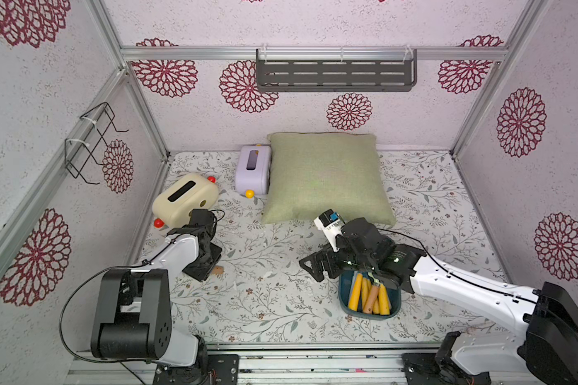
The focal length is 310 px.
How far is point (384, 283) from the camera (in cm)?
59.7
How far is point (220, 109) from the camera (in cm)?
113.1
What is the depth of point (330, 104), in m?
1.128
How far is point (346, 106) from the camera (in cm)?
113.4
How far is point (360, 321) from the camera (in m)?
0.833
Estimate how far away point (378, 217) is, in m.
0.962
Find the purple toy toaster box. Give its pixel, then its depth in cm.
(254, 164), 106.1 cm
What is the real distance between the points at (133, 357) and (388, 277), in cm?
43.5
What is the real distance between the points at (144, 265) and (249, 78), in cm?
72.9
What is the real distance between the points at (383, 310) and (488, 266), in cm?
38.5
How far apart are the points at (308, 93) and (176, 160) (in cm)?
58.3
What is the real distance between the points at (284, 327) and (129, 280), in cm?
47.2
